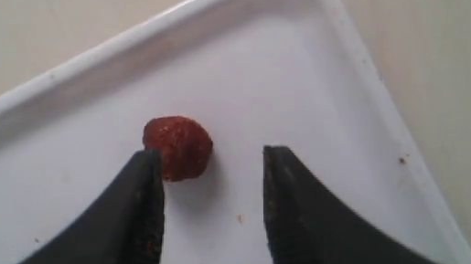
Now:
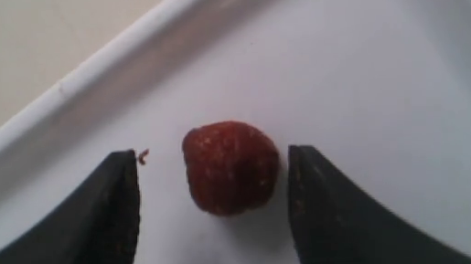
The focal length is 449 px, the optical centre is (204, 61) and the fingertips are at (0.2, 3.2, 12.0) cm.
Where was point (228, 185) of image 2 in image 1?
[177, 161]
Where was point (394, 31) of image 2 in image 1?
[300, 70]
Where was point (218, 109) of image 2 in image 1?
[171, 105]
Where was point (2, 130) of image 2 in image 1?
out of view
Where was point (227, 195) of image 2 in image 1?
[176, 167]
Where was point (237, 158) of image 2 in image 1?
[186, 143]
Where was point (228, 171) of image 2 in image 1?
[178, 151]
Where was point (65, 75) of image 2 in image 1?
[55, 65]
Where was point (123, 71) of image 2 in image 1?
[105, 69]
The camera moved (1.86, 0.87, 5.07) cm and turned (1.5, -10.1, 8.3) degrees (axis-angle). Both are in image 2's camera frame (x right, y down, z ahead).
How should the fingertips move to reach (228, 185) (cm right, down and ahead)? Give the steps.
Same point in image 1: (177, 161)
Lens distortion: small
Without the rotation = (177, 161) rotated by (-1.5, 10.1, -8.3) degrees = (272, 171)
Shift in x = 272 − 228 = 44 px
Pixels from centre = 272 − 204 = 68 px
Depth = (focal length × move right − pixels from centre × move ahead) ÷ shift = (449 × 1.86 − 68 × 5.07) ÷ 44 = (835.14 − 344.76) ÷ 44 = 490.38 ÷ 44 = 11.1 cm
Right of the camera = (x − centre x) × depth ÷ focal length = (228 − 204) × 11.1 ÷ 449 = 0.6 cm
Down from the camera = (y − centre y) × depth ÷ focal length = (185 − 61) × 11.1 ÷ 449 = 3.1 cm
Offset = (right, down, depth) − fingertips = (0.6, 3.1, 11.1) − (0.2, 3.2, 12.0) = (0.4, -0.1, -0.9) cm
Between the fingers? yes
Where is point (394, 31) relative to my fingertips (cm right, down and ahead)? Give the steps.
Same point in image 1: (300, 70)
Lens distortion: small
Without the rotation = (300, 70) rotated by (-1.5, 10.1, -8.3) degrees = (388, 62)
Shift in y = 62 − 31 = 31 px
Pixels from centre = 62 − 61 = 1 px
Depth = (focal length × move down − pixels from centre × move ahead) ÷ shift = (449 × 0.87 − 1 × 5.07) ÷ 31 = (390.63 − 5.07) ÷ 31 = 385.56 ÷ 31 = 12.4 cm
Right of the camera = (x − centre x) × depth ÷ focal length = (394 − 204) × 12.4 ÷ 449 = 5.2 cm
Down from the camera = (y − centre y) × depth ÷ focal length = (31 − 61) × 12.4 ÷ 449 = -0.8 cm
Offset = (right, down, depth) − fingertips = (5.2, -0.8, 12.4) − (0.2, 3.2, 12.0) = (5.0, -4.0, 0.4) cm
Between the fingers? no
